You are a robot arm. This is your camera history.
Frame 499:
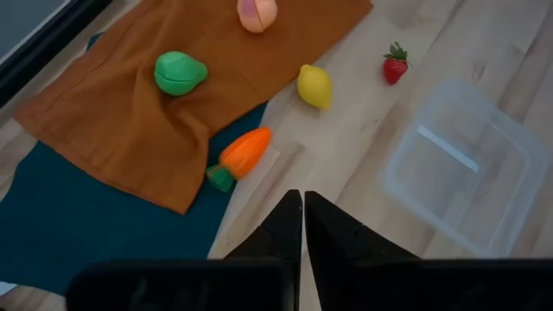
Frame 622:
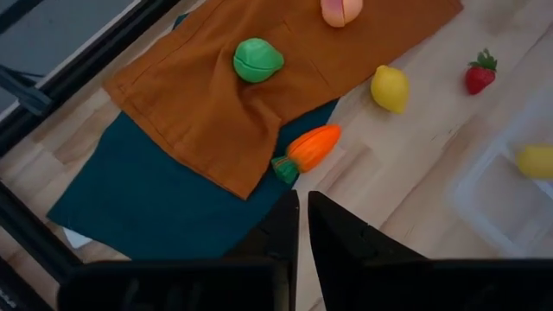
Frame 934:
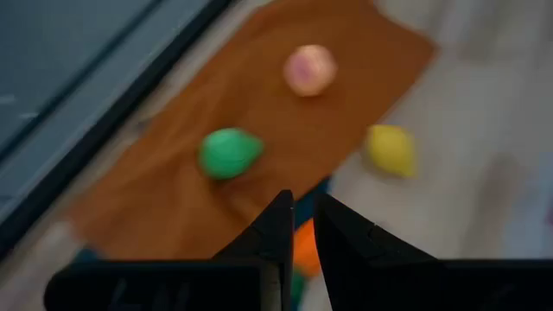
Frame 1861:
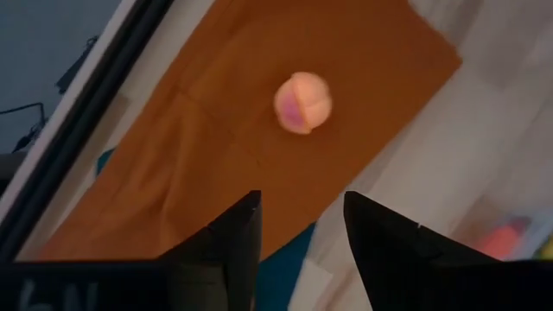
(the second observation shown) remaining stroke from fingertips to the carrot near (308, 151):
8 inches
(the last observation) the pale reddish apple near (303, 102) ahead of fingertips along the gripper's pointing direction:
6 inches
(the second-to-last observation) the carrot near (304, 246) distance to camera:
10 inches
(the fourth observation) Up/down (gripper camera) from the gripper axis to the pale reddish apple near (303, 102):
up
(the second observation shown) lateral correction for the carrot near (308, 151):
right 1 inch
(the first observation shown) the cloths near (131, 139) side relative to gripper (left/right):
left
